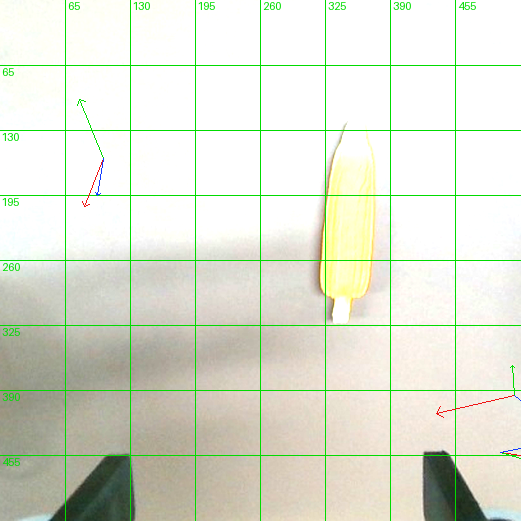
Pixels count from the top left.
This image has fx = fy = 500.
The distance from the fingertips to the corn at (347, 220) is 35.4 cm.
